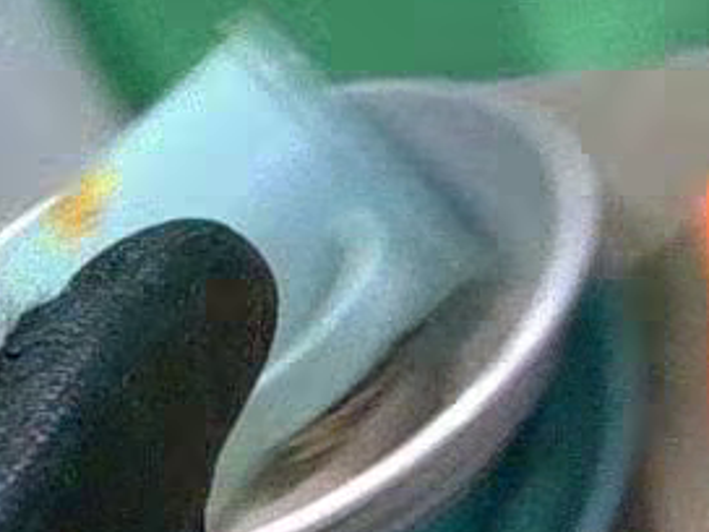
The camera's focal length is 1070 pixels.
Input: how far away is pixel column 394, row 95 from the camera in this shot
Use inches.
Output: Around 10.6 in.
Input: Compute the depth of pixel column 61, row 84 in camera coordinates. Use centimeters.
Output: Looks like 40.4 cm.
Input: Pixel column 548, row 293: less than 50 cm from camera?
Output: Yes.
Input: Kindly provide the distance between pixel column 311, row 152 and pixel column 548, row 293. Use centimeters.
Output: They're about 5.3 cm apart.
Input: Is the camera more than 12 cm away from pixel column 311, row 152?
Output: Yes.
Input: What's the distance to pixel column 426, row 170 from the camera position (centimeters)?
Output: Estimated at 26.2 cm.
